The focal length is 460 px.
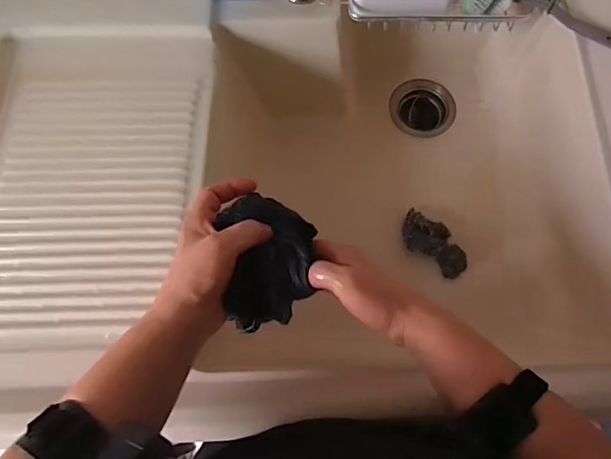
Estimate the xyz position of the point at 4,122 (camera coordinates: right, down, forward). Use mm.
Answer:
(-338, -124, 571)

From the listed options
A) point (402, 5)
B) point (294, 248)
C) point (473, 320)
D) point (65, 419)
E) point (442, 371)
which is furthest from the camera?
point (473, 320)

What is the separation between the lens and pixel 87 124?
2.041 ft

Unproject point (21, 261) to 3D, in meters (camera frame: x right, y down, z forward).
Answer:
(-0.290, 0.032, 0.521)

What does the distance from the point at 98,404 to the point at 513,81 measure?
629 mm

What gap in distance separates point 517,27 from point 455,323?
0.470m

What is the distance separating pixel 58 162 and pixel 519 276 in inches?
24.03

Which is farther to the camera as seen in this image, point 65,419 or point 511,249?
point 511,249

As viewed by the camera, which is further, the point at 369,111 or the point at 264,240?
the point at 369,111

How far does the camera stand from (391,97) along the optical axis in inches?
29.57

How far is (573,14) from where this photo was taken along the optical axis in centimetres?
51.9

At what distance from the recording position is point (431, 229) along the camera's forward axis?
65.8 centimetres

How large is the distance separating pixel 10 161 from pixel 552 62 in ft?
2.152

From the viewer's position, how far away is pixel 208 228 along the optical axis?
1.292ft

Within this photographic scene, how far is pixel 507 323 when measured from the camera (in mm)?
618

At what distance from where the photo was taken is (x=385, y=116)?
741 mm

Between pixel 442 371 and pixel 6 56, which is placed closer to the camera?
pixel 442 371

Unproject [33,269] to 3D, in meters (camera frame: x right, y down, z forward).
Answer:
(-0.277, 0.040, 0.519)

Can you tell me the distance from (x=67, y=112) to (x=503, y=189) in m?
0.600

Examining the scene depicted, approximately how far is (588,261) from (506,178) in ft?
0.675

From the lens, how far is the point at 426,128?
0.762 meters

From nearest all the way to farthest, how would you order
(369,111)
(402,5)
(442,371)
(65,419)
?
(65,419), (442,371), (402,5), (369,111)

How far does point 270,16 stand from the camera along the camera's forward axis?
59.3 cm
